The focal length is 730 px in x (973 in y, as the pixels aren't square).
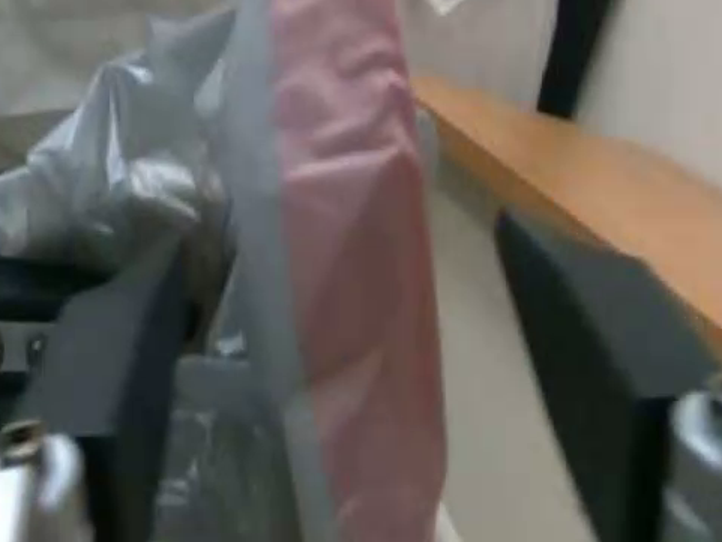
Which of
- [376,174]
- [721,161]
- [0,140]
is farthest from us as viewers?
[721,161]

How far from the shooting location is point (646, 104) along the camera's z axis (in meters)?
0.693

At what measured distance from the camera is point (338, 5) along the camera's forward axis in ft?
0.352

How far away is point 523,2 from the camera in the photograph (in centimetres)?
65.1

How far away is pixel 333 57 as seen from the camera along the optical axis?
0.106m

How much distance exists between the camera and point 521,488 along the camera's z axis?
1.234 ft

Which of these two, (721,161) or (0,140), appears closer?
(0,140)

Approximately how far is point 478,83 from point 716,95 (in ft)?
0.660

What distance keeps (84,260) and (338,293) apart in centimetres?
7.3

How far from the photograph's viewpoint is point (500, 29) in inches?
24.71

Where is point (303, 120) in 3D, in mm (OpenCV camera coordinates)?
(-9, -16, 104)

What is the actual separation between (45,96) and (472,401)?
258 mm

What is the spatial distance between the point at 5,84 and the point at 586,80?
56.2 centimetres

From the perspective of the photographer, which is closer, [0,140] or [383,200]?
[383,200]

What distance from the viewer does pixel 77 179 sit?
5.81 inches

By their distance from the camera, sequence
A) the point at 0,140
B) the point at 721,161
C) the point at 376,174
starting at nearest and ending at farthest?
the point at 376,174 → the point at 0,140 → the point at 721,161

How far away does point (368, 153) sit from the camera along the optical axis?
106mm

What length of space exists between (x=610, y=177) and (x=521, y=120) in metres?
0.070

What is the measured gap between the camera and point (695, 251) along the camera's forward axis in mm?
385

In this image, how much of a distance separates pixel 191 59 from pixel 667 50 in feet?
2.053

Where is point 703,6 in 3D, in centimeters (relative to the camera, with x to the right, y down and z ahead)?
(29.4, -17.3, 65.2)

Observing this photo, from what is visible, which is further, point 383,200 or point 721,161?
point 721,161

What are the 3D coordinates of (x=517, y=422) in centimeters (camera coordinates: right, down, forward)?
(7.6, 5.6, 37.9)
